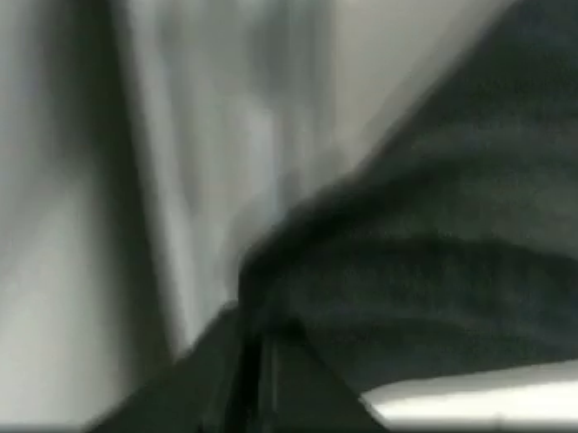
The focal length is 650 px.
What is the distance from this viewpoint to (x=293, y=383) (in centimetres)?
9.5

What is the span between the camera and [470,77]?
215 mm

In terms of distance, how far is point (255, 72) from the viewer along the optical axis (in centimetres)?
23.0

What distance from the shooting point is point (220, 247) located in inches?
11.02

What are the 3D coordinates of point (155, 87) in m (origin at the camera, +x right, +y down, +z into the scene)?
(-0.051, -0.050, 0.250)

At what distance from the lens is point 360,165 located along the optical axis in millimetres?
235

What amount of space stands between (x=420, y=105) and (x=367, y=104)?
18 millimetres

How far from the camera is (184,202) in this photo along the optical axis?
27.7cm

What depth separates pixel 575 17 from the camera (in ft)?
0.680

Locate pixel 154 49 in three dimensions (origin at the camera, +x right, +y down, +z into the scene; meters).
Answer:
(-0.050, -0.062, 0.241)

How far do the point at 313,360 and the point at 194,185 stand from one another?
6.87 inches

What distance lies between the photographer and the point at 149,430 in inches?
3.03

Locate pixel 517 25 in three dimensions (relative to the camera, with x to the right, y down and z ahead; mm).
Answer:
(73, -61, 210)

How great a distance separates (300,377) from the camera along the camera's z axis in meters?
0.098
